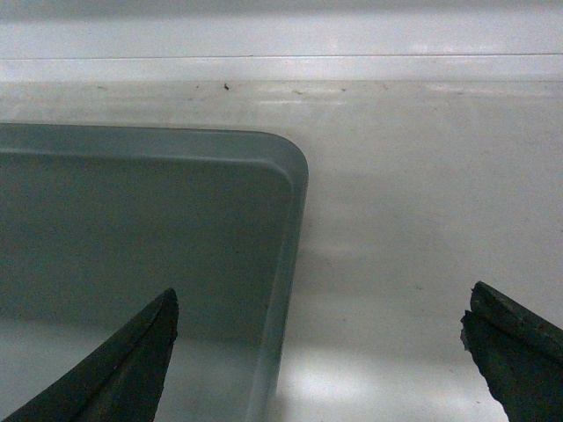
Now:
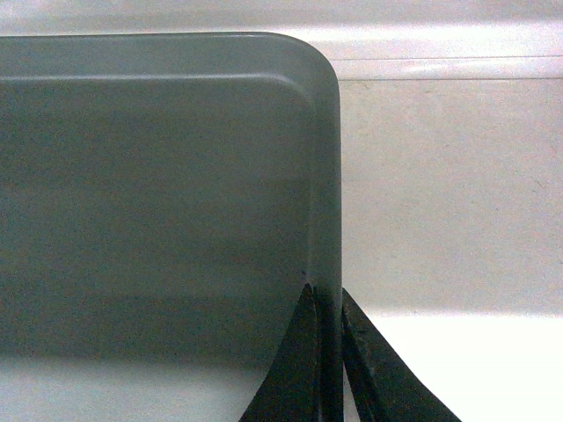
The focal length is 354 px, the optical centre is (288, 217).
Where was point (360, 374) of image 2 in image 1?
on the gripper
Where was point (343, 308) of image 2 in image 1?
on the gripper
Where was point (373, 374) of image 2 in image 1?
on the gripper
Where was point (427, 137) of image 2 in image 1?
[460, 142]
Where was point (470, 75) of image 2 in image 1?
[510, 76]
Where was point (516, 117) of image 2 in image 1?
out of view
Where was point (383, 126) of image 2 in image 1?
[405, 128]
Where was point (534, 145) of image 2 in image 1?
out of view
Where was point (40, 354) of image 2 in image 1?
out of view
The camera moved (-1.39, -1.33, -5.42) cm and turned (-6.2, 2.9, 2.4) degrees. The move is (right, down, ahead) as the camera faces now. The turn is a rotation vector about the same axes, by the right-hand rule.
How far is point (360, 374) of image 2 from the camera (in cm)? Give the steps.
In image 1: it moves with the camera, so can't triangulate
Depth ≈ 7.0 cm
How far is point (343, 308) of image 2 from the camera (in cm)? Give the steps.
In image 1: it moves with the camera, so can't triangulate
Depth ≈ 8.7 cm
